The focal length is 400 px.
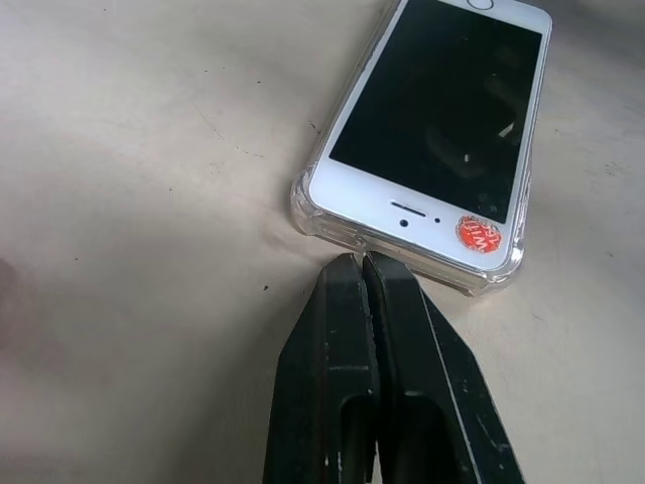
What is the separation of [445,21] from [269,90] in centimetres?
6.6

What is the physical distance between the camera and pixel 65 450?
76 mm

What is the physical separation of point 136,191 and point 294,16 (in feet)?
0.302

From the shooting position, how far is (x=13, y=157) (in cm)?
10.4

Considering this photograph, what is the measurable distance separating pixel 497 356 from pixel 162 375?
7.9 cm

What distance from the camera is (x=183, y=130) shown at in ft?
0.379

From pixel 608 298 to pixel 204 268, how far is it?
110 mm

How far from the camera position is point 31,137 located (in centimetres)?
10.8

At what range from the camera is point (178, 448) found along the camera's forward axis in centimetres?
7.8

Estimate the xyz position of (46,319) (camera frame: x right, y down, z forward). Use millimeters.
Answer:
(-61, 17, 87)

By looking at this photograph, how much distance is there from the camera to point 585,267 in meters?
0.115

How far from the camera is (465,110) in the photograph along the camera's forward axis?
119 millimetres

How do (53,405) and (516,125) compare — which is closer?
(53,405)

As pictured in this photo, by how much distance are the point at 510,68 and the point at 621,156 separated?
0.053 metres

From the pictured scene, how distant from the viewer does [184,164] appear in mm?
110

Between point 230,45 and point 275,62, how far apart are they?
0.055 feet

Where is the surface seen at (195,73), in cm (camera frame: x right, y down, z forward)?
(-4.1, -5.5, 12.7)

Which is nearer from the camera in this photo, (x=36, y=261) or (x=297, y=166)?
(x=36, y=261)

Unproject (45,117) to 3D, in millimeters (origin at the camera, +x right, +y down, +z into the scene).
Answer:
(-79, -36, 112)

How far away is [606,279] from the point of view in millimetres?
114
